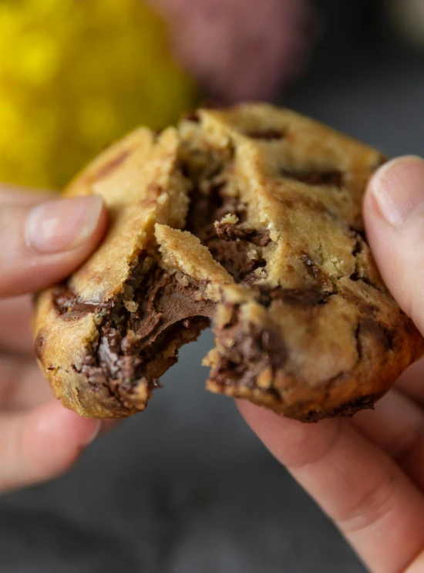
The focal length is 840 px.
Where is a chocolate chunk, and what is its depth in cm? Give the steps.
Position in the image: (292, 296)
Edge pixels: (258, 294), (330, 295)
Apparent size = sqrt((330 - 258)^2 + (295 - 294)^2) = 72 px
Physical size ≈ 1.3 cm
Distance from the camera = focal length * physical size / apparent size = 840 * 1.3 / 72 = 15.2 cm
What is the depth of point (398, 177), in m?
0.177
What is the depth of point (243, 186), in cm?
17.7
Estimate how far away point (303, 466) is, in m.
0.199
